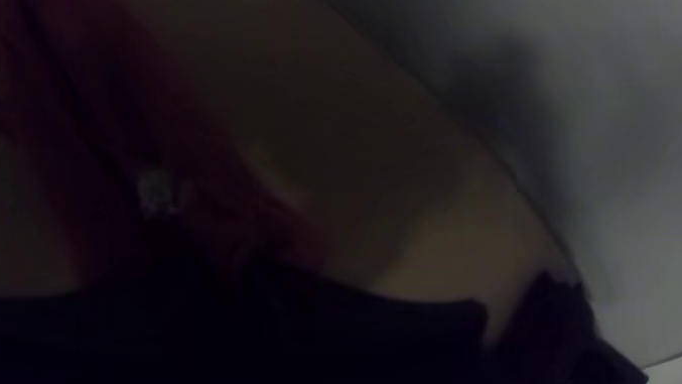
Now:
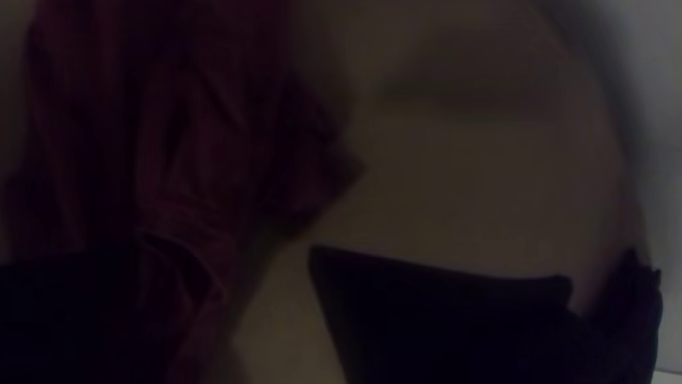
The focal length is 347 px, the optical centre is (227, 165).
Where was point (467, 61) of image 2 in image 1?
[347, 145]
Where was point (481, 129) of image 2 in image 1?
[358, 196]
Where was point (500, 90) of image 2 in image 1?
[377, 163]
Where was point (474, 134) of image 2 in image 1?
[352, 201]
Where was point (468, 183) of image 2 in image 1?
[348, 239]
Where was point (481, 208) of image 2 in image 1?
[361, 257]
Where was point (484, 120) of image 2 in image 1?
[361, 189]
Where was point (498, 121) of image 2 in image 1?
[375, 188]
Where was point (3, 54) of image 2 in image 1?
out of view
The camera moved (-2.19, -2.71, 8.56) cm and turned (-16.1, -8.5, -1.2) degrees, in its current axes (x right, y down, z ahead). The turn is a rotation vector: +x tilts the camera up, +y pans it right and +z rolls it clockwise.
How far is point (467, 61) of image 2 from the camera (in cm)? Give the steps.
Match in image 1: (347, 145)
Lens distortion: too large to triangulate
Depth by eye ~ 23.6 cm
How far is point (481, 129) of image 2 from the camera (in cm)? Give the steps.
Match in image 1: (358, 196)
Lens distortion: too large to triangulate
Depth by eye ~ 22.5 cm
